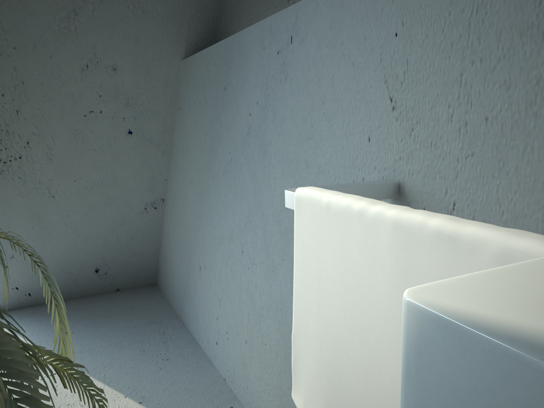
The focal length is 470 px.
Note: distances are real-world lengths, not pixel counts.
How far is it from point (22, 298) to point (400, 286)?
2.58 metres

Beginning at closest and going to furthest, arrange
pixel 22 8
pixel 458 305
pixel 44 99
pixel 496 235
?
pixel 458 305, pixel 496 235, pixel 22 8, pixel 44 99

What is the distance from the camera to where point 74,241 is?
2404 millimetres

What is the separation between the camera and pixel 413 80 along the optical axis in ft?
2.42

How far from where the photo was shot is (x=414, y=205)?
76 centimetres

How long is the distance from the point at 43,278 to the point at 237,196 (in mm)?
646

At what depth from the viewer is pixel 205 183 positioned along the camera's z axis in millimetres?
1780

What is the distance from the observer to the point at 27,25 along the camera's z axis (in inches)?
62.9

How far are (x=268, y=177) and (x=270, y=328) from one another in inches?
17.2

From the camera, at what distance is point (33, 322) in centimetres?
241

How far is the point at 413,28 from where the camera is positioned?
2.39 ft

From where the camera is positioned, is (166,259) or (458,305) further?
(166,259)

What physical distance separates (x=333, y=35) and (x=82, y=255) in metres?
2.03

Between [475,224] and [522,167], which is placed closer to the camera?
[475,224]

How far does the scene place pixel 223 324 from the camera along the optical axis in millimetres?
1750

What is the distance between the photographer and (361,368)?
0.58m

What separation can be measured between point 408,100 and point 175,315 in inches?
77.9

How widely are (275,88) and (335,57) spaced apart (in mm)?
272

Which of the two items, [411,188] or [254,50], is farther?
[254,50]

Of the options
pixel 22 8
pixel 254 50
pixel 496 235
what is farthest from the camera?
pixel 22 8

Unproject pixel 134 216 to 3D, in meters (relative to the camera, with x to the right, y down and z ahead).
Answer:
(-0.71, 0.06, 2.43)

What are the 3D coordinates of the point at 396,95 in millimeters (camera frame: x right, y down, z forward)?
(205, -179, 778)

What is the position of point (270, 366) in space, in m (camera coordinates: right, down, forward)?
(0.00, 0.48, 1.38)
